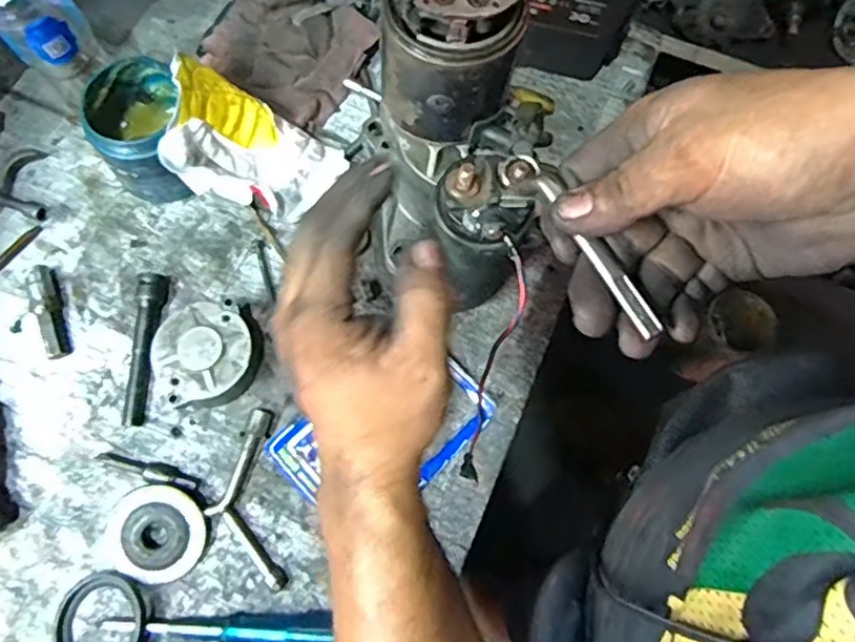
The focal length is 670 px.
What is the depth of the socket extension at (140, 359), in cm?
56.9
